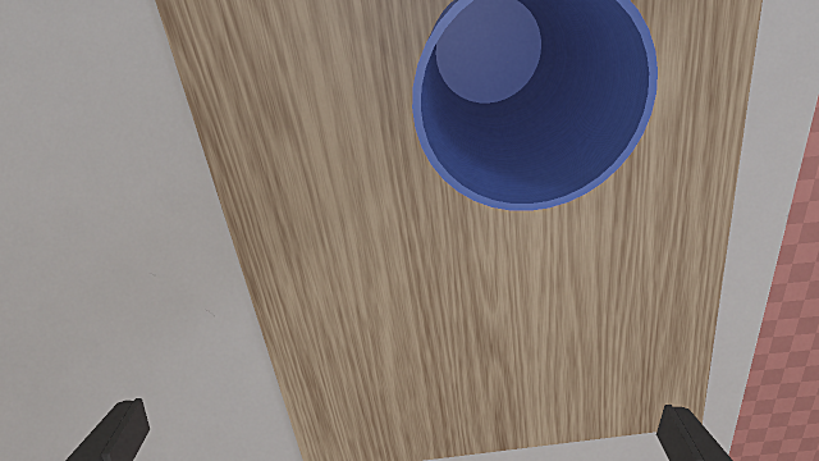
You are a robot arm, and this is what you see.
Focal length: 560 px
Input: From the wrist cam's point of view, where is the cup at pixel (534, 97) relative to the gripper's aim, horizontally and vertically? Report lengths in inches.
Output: right: 2.5 inches; up: 0.8 inches
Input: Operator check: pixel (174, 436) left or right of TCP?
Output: left
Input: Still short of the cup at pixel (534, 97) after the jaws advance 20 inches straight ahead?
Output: no
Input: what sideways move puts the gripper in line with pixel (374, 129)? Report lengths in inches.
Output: left: 0.7 inches
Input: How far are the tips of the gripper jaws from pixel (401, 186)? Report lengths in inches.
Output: around 8.6 inches
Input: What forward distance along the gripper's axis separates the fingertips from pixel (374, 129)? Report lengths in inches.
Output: around 8.5 inches
